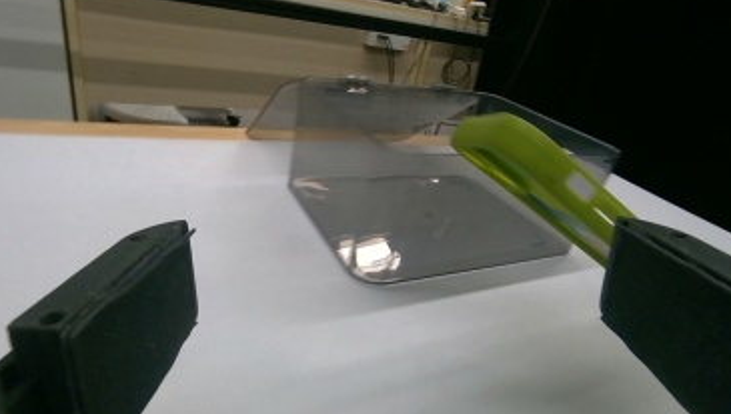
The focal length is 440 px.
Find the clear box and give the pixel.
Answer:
[429,187]

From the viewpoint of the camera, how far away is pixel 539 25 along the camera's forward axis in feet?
4.61

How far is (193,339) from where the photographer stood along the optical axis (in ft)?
0.73

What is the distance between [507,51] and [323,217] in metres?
1.37

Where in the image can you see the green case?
(539,177)

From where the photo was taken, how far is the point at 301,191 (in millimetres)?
370

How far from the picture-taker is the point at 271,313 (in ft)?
0.83

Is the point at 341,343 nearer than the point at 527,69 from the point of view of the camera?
Yes

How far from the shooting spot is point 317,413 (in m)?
0.20

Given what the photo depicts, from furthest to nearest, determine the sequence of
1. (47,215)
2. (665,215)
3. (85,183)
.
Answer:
(665,215) → (85,183) → (47,215)

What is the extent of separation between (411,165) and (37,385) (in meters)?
0.21

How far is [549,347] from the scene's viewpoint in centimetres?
27.8

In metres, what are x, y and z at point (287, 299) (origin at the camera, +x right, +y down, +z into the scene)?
(-0.048, 0.057, 0.266)

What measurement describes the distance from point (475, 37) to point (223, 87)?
85.3 cm

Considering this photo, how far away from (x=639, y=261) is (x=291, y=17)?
118.9 cm

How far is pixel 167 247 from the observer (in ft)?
0.26

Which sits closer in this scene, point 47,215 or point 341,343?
point 341,343

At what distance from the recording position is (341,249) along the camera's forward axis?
0.31 metres

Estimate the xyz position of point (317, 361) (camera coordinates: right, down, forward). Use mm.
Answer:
(-26, 82, 229)
